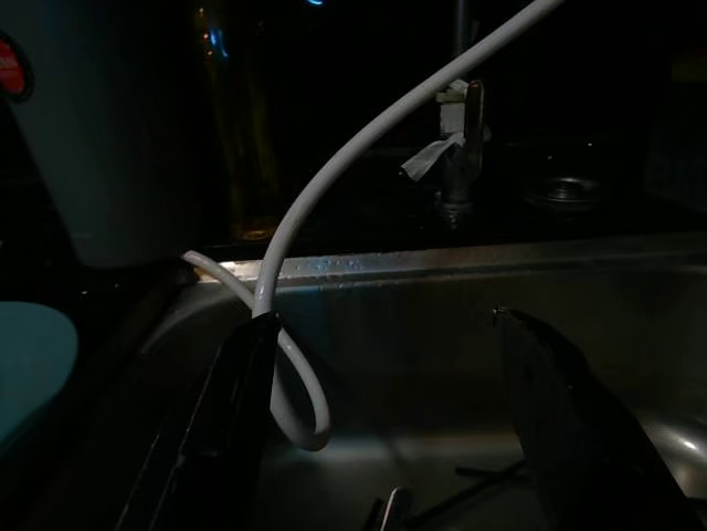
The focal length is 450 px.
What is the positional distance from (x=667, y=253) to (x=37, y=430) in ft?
1.533

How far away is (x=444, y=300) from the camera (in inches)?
15.36

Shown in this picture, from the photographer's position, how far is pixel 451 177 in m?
0.406

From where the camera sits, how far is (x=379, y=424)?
44.9cm

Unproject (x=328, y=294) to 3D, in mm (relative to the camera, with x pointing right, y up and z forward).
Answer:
(-21, -30, 389)

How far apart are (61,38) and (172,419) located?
32.2 centimetres

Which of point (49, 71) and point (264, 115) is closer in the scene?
point (49, 71)

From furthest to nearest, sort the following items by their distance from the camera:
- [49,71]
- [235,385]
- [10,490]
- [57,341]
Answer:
1. [49,71]
2. [57,341]
3. [10,490]
4. [235,385]

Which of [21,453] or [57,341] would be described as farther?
[57,341]

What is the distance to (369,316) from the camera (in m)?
0.397

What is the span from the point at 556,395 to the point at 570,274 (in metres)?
0.335

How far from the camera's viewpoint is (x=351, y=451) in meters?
0.446

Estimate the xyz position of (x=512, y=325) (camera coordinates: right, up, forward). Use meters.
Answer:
(0.036, -0.015, 0.099)

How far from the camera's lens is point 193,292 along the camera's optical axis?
389mm

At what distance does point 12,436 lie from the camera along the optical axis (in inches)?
7.62

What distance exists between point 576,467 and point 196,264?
367mm

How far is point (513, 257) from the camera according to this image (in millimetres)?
389

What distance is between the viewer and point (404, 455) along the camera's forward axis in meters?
0.446

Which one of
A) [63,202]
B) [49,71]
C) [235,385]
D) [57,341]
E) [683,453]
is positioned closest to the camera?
[235,385]

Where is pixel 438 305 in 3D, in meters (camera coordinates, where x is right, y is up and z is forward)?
(0.075, -0.040, 0.392)

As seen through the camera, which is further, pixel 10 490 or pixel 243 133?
pixel 243 133

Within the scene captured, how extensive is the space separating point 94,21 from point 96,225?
0.148 metres

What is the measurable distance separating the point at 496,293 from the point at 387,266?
0.098 metres
